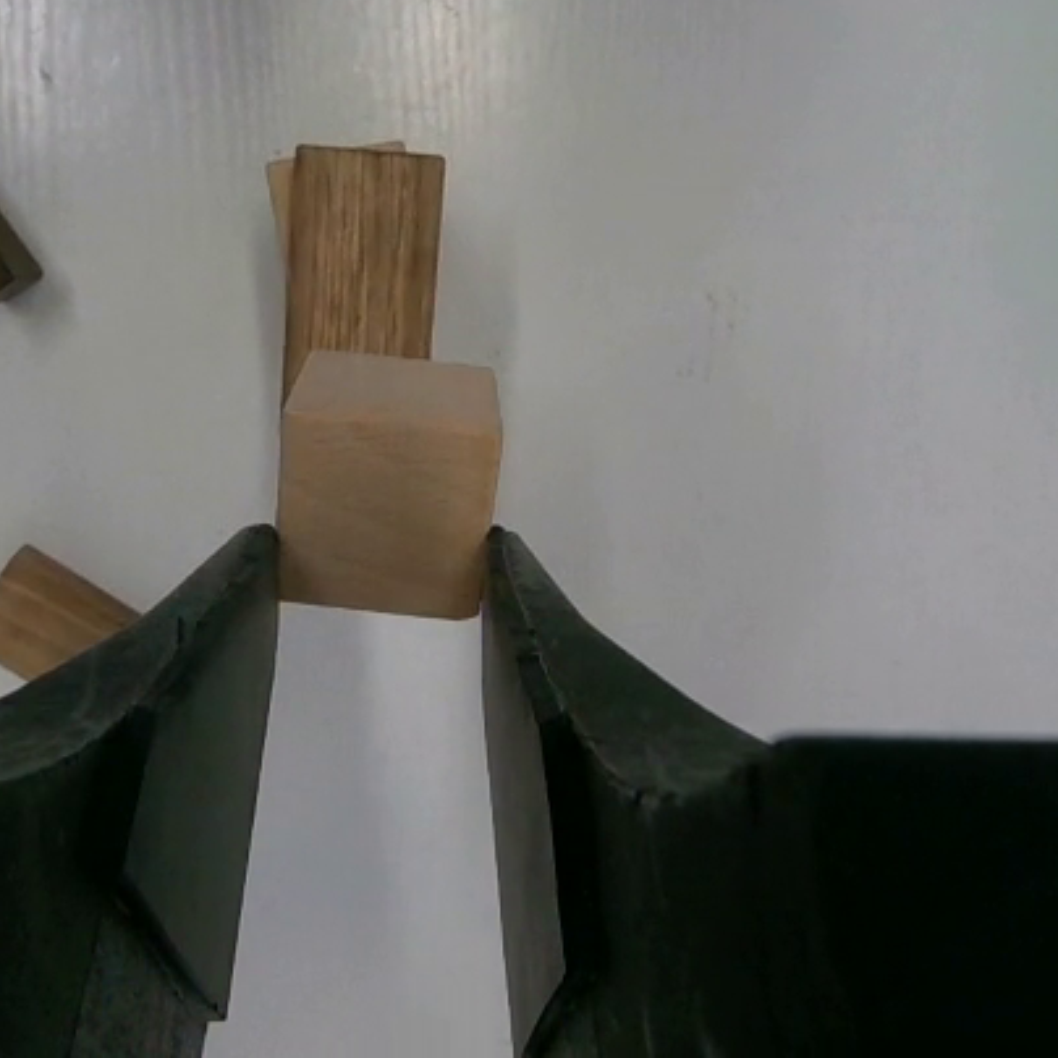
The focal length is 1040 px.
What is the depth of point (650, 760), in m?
0.07
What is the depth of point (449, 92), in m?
0.29
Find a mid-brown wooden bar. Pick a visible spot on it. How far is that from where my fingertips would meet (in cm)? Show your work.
Where the fingertips would meet: at (379, 551), depth ≈ 14.9 cm
Mid-brown wooden bar: at (365, 247), depth ≈ 20.5 cm
Forward = object depth − fingertip depth = 20.5 − 14.9 = 5.6 cm
Right of the fingertips ≈ -0.5 cm
Down from the fingertips ≈ -5.3 cm
Total distance = √(forward² + right² + down²) = √(5.6² + (-0.5)² + (-5.3)²) = 7.7 cm
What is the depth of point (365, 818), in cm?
32.7
